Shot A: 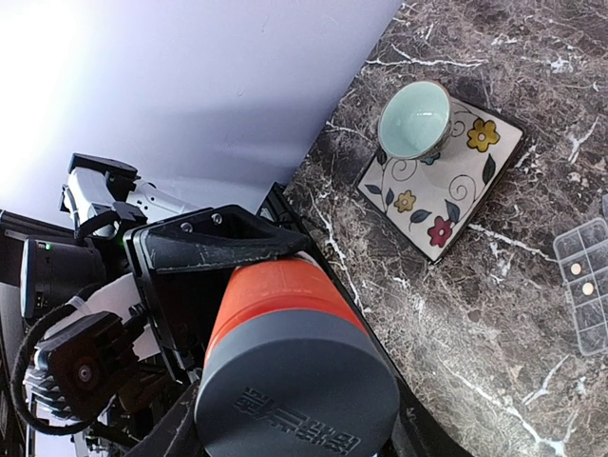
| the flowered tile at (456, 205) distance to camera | 15.0 inches |
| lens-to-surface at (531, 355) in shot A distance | 10.5 inches |
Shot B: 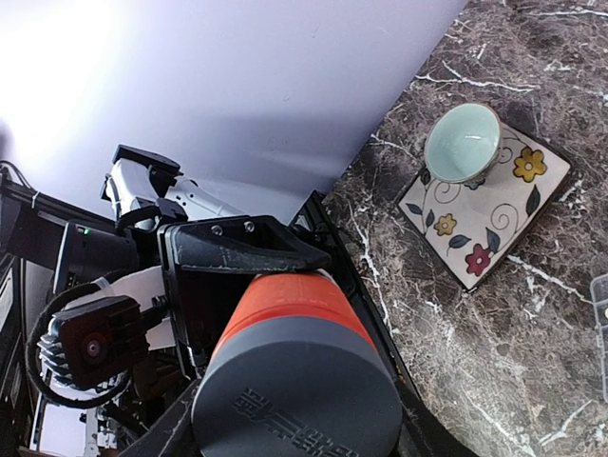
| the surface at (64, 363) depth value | 4.2 inches |
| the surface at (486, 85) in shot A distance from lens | 15.0 inches |
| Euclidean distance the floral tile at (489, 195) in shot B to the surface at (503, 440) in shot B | 12.0 inches |
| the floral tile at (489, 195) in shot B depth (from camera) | 14.9 inches |
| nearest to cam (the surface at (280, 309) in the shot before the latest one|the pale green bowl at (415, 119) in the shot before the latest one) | The surface at (280, 309) in the shot before the latest one |
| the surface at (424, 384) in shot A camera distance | 14.2 inches |
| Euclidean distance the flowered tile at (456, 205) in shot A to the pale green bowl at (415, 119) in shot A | 5.4 inches |
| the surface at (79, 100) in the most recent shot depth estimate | 20.7 inches |
